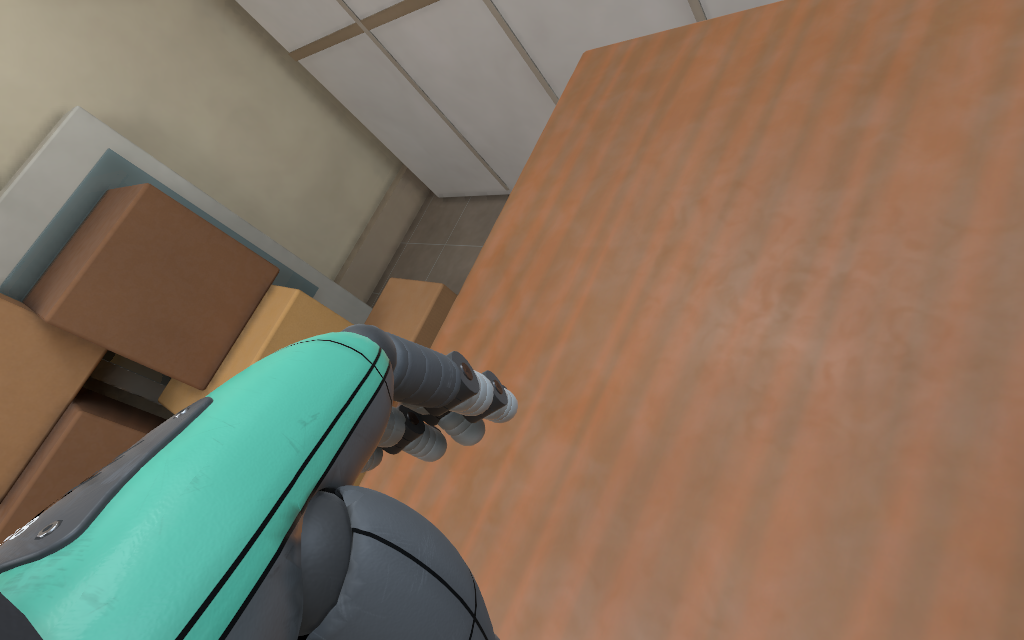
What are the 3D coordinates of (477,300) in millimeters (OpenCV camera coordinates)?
(-49, -28, 816)

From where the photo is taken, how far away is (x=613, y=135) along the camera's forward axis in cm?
82.5

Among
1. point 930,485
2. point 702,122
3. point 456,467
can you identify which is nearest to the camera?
point 930,485

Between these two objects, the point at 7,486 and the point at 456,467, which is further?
the point at 7,486

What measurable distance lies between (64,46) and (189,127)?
0.43 meters

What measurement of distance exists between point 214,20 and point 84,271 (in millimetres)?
1307

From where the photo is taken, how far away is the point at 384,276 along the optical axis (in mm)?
2880

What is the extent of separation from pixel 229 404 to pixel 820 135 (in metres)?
0.68

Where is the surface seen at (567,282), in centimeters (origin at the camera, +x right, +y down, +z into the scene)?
(7.1, -4.8, 72.9)

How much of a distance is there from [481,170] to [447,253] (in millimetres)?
411

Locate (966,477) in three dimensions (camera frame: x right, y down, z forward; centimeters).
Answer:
(31.9, 11.1, 40.3)

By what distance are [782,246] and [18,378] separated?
189.7 centimetres

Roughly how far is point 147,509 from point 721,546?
481mm

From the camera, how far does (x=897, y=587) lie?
39.5 cm

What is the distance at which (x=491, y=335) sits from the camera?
762mm

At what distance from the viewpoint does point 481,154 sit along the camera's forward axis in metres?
2.39

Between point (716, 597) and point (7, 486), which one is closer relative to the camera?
point (716, 597)

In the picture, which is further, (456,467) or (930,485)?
(456,467)

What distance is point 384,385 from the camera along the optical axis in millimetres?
125

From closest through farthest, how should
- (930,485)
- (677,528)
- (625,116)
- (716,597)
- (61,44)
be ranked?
(930,485)
(716,597)
(677,528)
(625,116)
(61,44)

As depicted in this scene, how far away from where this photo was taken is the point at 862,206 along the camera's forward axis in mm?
550

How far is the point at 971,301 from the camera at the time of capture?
456 mm

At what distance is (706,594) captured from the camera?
461mm
